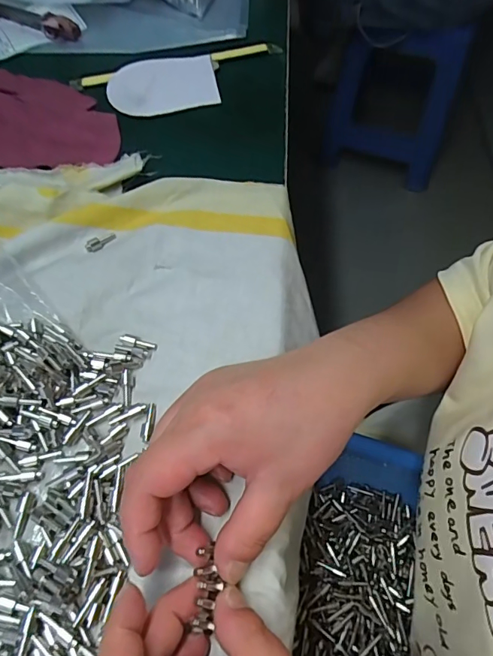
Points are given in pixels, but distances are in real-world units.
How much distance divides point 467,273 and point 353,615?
26.1cm

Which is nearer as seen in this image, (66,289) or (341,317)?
(66,289)

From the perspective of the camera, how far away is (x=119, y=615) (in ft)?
0.595

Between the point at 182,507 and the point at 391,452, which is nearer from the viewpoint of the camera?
the point at 182,507

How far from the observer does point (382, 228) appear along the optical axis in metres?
1.662

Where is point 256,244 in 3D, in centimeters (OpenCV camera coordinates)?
(0.7, -5.9, 32.3)

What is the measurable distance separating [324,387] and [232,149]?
259mm

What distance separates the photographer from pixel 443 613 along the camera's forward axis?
0.773 feet

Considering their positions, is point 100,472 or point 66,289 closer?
point 100,472

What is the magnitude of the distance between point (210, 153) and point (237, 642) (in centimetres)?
34.5

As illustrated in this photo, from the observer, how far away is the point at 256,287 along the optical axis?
30.5cm

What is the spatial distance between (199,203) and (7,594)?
26.6cm

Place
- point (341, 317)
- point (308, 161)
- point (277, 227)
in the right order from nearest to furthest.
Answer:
point (277, 227) → point (308, 161) → point (341, 317)

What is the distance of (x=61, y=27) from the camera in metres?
0.450

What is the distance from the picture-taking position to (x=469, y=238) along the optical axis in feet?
5.598

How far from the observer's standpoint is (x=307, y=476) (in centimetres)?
20.7

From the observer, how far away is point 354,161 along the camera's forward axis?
1452mm

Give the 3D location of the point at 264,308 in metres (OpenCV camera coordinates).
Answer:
(0.012, -0.013, 0.299)

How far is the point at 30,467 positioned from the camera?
0.815 ft

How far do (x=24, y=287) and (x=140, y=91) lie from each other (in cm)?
22.4

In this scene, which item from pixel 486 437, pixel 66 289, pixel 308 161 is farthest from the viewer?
pixel 308 161

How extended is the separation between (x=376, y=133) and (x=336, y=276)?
23.21 inches

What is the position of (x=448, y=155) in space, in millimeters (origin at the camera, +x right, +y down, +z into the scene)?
(625, -535, 1417)
